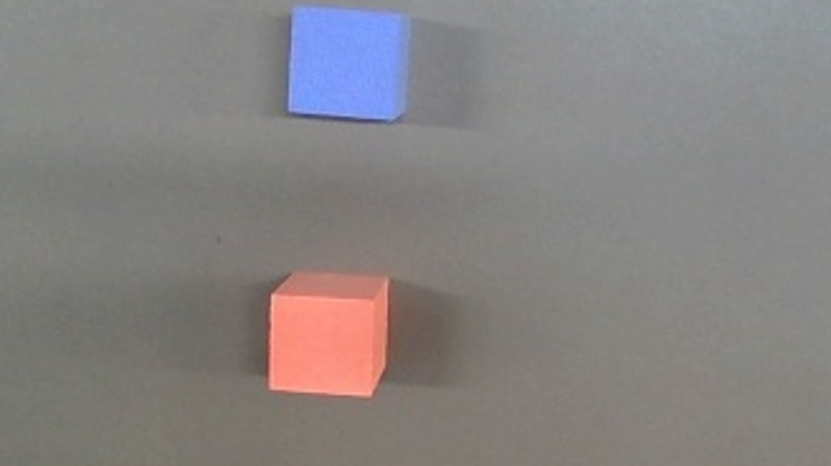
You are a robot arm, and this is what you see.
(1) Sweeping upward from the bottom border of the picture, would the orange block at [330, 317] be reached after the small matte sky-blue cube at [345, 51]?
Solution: no
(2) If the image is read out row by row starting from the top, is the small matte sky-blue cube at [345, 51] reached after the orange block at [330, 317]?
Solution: no
